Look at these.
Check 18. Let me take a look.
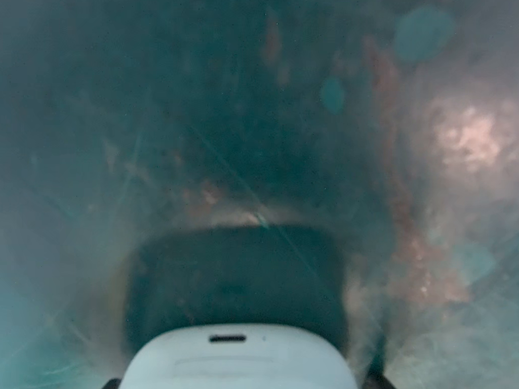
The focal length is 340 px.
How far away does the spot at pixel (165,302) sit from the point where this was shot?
8.1 centimetres.
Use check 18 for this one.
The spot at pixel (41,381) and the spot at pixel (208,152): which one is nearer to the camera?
The spot at pixel (208,152).
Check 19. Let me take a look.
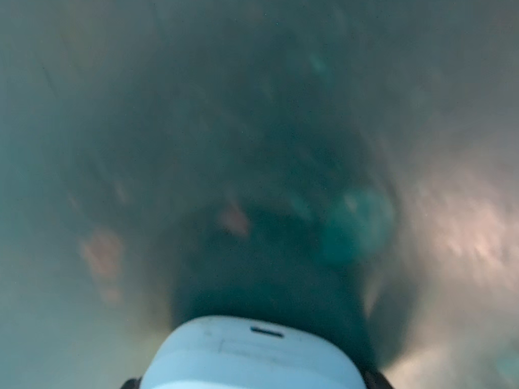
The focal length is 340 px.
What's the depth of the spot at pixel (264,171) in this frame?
7.7 centimetres.
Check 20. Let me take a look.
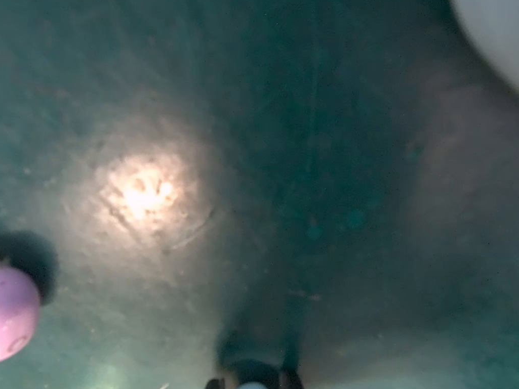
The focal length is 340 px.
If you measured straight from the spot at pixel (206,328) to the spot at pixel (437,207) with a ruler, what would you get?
5.9 centimetres.
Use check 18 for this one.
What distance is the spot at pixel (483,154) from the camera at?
6.2 centimetres.
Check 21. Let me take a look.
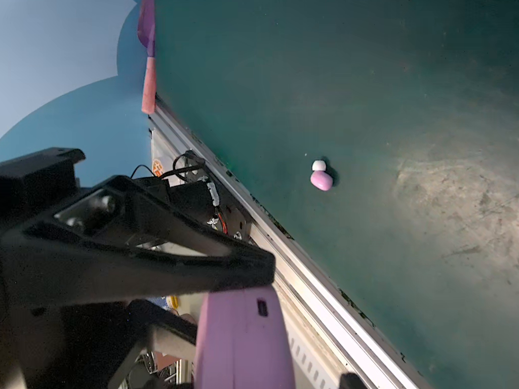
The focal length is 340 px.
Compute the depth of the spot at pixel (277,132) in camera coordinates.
37.2 centimetres.
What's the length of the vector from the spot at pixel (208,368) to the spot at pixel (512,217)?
19.9 centimetres.
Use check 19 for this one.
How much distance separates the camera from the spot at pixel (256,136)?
7.5 centimetres.
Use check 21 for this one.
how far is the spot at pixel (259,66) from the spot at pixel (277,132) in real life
7.1 centimetres.
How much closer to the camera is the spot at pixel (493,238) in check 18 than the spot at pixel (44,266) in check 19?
2.6 centimetres.
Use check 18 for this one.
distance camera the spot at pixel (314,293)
7.9 centimetres.
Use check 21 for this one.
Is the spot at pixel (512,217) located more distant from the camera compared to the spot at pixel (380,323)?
No.
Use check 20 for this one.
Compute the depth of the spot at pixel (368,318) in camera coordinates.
8.1 centimetres.
